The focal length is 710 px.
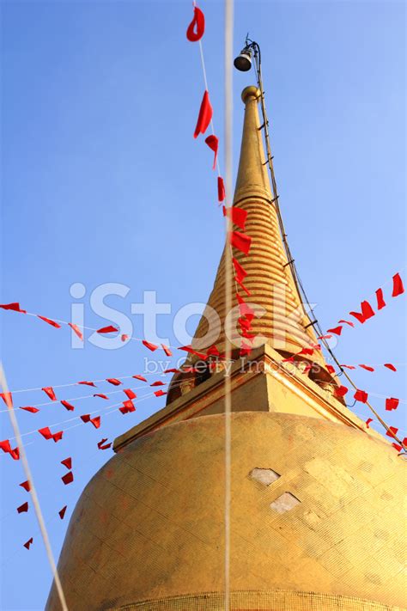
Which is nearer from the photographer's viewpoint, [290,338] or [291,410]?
[291,410]

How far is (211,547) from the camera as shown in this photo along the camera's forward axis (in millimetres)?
5562

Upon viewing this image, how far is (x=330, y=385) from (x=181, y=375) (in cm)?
209

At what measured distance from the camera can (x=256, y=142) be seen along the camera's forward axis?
47.6 ft

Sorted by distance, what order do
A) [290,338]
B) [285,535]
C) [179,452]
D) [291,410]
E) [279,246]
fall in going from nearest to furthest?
[285,535] < [179,452] < [291,410] < [290,338] < [279,246]

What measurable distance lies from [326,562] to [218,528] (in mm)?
884

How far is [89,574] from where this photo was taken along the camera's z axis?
6.10 m

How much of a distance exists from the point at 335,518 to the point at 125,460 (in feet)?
7.19

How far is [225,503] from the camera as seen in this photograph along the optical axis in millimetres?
5910

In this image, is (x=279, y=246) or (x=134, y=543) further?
(x=279, y=246)

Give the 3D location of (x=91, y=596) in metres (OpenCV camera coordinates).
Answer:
(-0.92, 2.39, 5.86)

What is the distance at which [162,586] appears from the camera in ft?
17.9

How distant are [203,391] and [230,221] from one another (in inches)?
164

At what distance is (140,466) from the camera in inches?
266

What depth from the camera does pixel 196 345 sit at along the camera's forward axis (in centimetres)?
1028

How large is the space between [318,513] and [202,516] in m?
0.95

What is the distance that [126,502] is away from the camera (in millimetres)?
6477

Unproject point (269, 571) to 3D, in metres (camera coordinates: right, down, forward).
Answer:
(0.49, 1.97, 5.30)

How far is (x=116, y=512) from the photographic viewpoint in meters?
6.46

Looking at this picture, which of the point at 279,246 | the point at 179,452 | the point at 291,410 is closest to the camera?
the point at 179,452

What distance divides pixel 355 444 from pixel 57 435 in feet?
10.7

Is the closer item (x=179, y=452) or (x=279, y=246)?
(x=179, y=452)

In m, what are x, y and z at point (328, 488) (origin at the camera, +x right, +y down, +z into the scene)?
(1.07, 1.56, 6.09)
